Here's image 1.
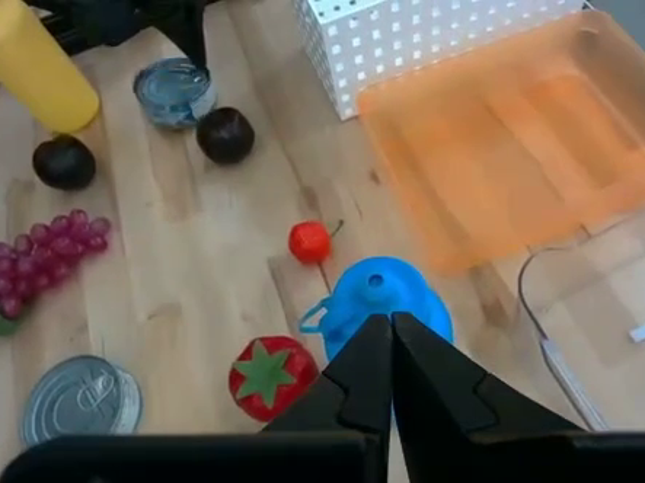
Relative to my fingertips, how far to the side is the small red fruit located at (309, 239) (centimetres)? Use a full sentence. Measured sideways from the fingers, the position of the small red fruit located at (309, 239) is 5 cm to the left.
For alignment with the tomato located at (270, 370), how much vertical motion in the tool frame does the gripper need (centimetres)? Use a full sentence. The vertical component of the tomato located at (270, 370)'s offset from the gripper axis, in the wrist image, is 14 cm down.
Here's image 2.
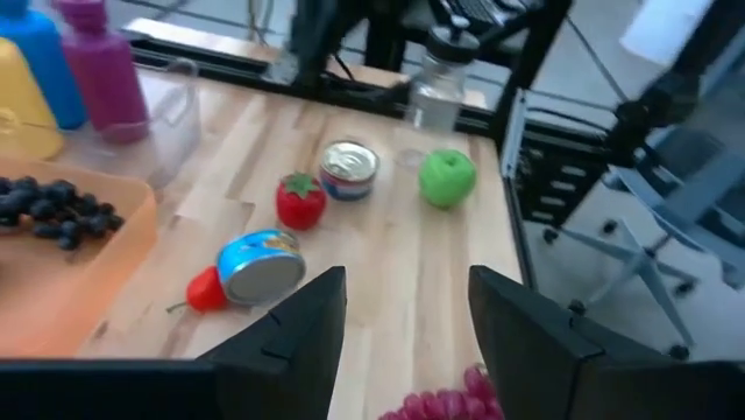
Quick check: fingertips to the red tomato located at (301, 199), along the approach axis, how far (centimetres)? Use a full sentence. Looking down the gripper's axis, the fingertips are behind the red tomato located at (301, 199) by 33 cm.
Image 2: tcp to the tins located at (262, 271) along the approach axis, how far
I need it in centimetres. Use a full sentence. Depth-wise, along the approach, the tins located at (262, 271) lies in front of the fingers by 22 cm.
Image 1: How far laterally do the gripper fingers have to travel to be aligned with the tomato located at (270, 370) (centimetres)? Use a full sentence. Seen from the wrist camera, the tomato located at (270, 370) is offset from the fingertips by 7 cm to the left.
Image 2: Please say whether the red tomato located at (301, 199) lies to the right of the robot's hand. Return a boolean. false
